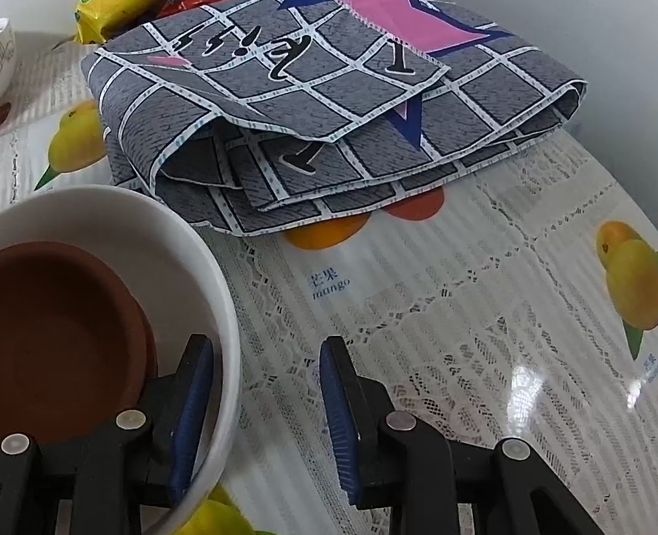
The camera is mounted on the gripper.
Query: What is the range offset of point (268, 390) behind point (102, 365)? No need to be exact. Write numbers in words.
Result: three centimetres
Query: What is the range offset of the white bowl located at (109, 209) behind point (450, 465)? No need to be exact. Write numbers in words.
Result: four centimetres
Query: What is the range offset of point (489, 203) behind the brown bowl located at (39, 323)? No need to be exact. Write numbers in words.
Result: eight centimetres
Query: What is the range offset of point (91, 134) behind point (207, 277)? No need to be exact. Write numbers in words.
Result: ten centimetres
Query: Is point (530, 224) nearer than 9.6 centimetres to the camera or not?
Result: no
